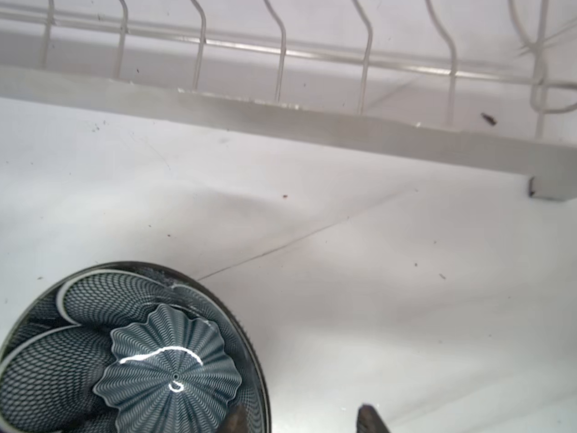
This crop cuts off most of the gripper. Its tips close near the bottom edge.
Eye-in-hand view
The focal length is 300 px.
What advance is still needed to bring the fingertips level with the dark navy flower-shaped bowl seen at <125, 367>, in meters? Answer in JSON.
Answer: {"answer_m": 0.060}
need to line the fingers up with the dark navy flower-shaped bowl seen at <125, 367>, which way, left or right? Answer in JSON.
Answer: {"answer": "left"}
